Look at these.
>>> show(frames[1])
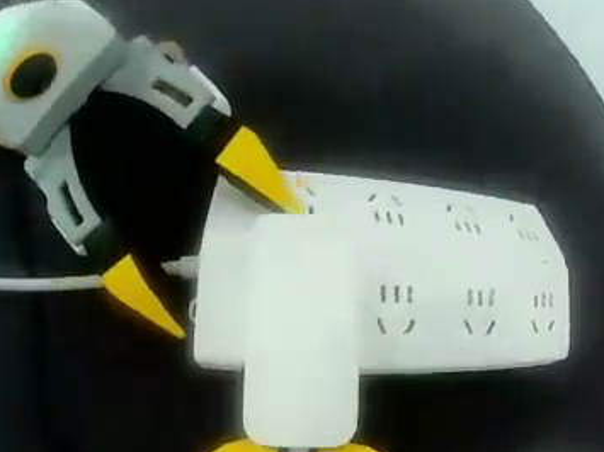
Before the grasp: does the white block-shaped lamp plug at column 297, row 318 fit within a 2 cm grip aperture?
no
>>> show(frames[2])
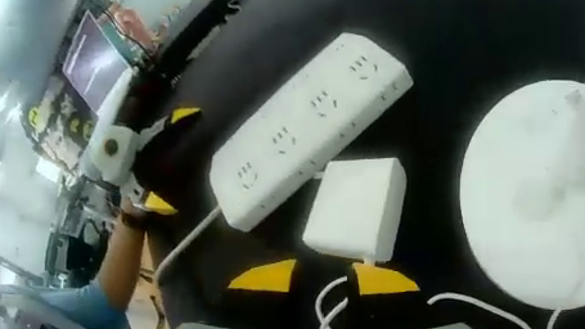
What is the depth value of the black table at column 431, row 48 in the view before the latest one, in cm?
Roughly 26.3 cm.
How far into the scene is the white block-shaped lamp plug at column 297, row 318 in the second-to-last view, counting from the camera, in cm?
9.6 cm from the camera.
